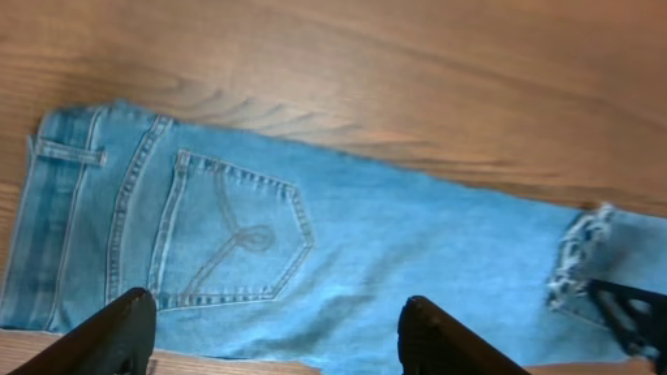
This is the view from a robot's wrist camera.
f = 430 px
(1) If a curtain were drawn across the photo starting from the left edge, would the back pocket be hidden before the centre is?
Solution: yes
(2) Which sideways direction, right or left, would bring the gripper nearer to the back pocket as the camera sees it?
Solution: left
